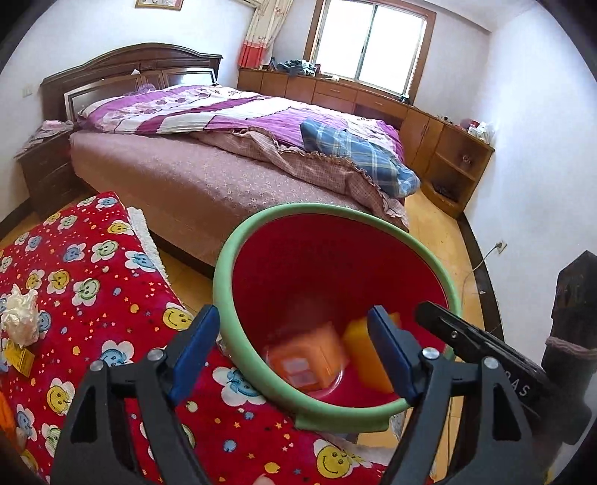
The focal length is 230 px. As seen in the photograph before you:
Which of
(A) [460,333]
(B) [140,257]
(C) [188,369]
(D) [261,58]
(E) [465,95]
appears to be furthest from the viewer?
(D) [261,58]

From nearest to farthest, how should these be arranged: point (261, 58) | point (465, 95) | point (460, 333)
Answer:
point (460, 333) < point (465, 95) < point (261, 58)

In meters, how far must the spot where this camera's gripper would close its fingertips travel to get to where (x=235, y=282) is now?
0.08

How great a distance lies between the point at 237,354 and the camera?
0.454 feet

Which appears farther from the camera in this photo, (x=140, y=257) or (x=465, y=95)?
(x=465, y=95)

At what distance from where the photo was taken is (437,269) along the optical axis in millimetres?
232

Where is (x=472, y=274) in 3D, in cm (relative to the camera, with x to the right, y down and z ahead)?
(121.9, 19.4, 123.2)

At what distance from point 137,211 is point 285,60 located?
11.005ft

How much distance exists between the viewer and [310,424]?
125 millimetres

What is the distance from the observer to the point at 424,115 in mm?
1908

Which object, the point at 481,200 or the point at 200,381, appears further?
the point at 481,200

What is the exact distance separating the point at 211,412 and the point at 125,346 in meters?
0.08

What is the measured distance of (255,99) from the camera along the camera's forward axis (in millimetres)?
1565

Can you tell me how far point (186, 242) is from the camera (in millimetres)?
709

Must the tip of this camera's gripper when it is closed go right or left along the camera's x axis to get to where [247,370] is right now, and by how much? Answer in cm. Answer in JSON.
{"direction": "left", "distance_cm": 3.2}

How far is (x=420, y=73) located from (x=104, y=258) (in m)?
3.34

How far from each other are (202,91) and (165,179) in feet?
5.16

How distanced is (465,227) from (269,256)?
2.03 meters

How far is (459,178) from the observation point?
181.3 centimetres

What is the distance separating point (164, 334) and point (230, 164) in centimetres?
58.6

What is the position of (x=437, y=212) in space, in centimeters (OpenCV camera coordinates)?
(131.3, -32.1, 182.4)

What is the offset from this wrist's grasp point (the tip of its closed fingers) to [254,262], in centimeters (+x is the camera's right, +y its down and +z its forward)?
(-4.3, -1.8, 10.7)

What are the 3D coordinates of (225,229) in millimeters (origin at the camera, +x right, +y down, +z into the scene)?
(-189, -46, 595)

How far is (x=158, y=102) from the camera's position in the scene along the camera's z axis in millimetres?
1189

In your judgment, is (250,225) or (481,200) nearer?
(250,225)

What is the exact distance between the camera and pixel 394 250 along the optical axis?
0.28m

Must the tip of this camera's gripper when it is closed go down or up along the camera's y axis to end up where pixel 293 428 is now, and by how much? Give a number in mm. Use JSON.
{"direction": "down", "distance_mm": 87}
